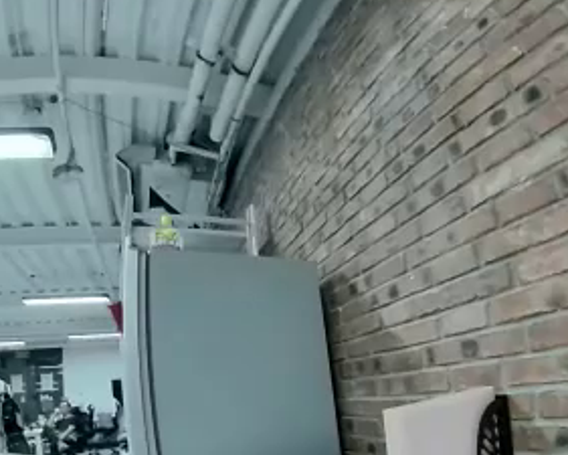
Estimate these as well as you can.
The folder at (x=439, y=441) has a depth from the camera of 32.7 centimeters.
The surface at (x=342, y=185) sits 99.4 centimeters from the camera.
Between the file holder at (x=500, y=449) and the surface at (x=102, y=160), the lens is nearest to the file holder at (x=500, y=449).
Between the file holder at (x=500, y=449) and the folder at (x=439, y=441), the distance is 14.3 centimeters.
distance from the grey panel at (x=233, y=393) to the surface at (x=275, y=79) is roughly 162.6 centimeters
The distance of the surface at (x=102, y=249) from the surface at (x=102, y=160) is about 106.3 centimeters.
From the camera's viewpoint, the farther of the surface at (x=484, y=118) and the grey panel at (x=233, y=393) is the grey panel at (x=233, y=393).
